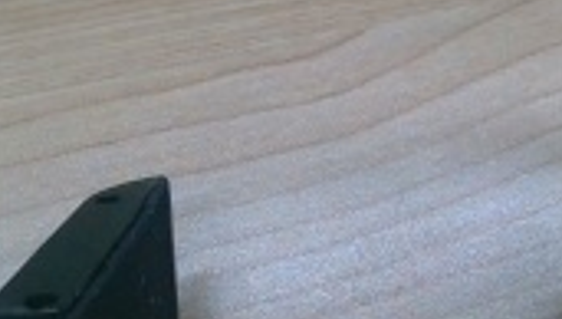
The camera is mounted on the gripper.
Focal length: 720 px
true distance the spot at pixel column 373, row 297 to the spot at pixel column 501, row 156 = 34 mm.
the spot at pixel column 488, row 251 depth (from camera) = 113 mm.
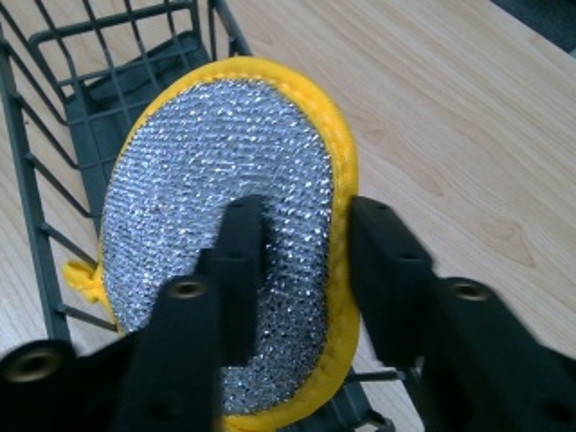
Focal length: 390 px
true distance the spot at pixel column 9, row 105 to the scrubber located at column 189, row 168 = 68 mm.
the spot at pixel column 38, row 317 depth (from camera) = 199 mm.
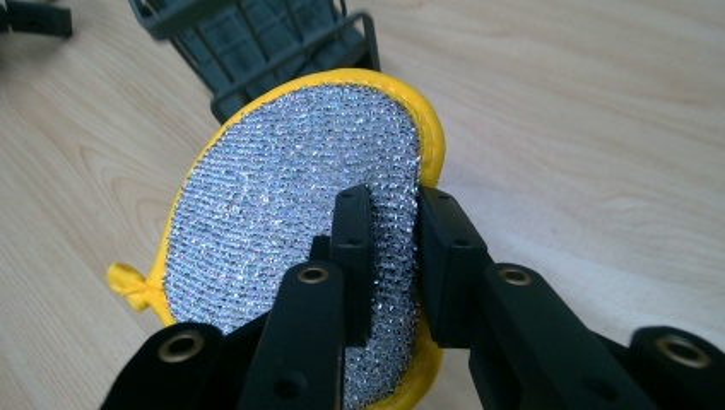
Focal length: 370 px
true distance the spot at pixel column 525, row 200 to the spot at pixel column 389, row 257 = 128 mm.
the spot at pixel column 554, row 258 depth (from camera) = 178 mm.
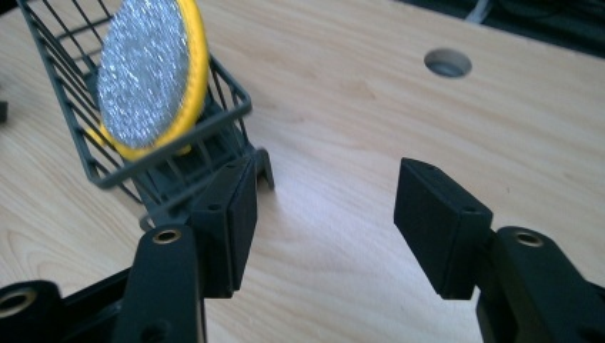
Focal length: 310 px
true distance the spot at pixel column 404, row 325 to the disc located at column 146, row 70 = 233 mm.
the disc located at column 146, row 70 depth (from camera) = 193 mm.
